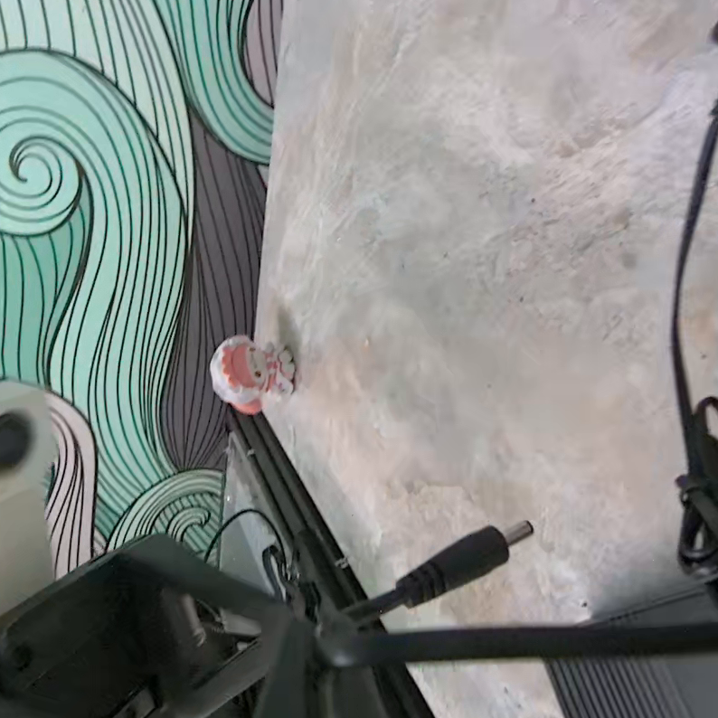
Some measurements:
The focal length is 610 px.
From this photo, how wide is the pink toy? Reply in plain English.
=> About 4.8 cm, judging by the image.
